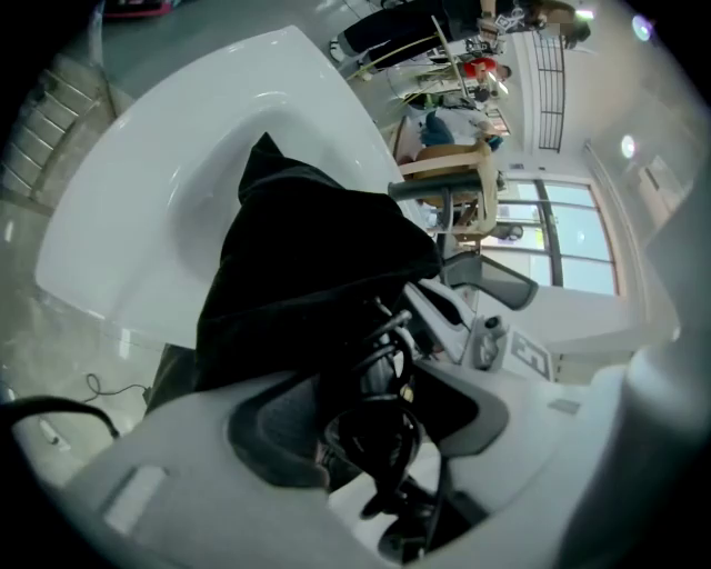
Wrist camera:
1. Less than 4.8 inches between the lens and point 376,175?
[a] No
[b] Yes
a
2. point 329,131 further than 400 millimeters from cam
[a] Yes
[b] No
b
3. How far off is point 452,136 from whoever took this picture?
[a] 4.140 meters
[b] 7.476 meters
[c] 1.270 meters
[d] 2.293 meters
c
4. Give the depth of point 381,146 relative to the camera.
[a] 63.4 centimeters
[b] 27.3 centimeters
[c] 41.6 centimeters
b
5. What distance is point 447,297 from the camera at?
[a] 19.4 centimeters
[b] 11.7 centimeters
a
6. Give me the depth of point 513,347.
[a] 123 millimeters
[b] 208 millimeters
a
